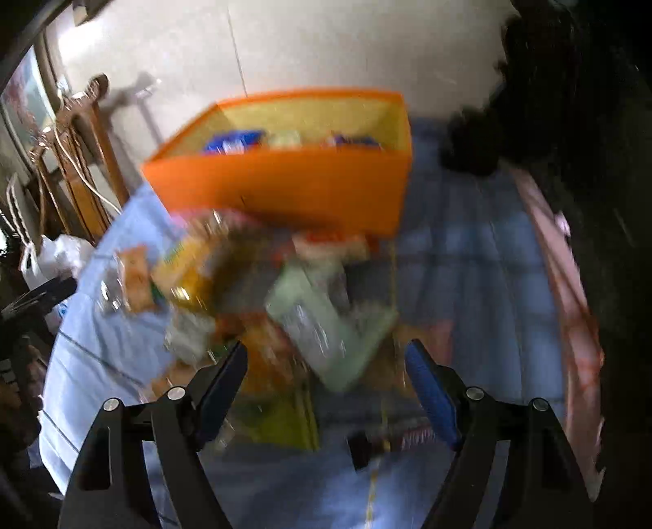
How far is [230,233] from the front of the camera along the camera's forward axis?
0.843ft

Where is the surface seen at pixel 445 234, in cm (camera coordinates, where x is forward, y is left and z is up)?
(28.5, -14.7, 5.3)

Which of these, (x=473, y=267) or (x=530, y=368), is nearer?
(x=530, y=368)

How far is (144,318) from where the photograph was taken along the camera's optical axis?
25.3cm

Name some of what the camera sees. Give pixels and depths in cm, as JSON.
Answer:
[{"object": "pale green pack", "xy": [326, 326], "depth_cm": 18.6}, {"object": "orange bin", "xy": [285, 187], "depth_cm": 24.4}]

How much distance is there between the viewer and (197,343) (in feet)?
0.698

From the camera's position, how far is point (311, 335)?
0.624 ft

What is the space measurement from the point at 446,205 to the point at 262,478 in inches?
15.17

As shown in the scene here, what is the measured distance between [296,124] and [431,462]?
0.505 meters

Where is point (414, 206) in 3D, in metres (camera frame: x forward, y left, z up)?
(0.314, -0.117, 0.094)

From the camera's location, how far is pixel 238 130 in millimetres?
402

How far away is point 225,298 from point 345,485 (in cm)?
22.1

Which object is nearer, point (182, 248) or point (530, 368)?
point (530, 368)

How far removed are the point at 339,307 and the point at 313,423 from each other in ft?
0.339

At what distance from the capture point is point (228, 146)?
0.334 meters

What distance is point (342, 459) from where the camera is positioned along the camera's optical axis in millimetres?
168

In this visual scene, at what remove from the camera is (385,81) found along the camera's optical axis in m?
0.329

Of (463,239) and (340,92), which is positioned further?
(340,92)
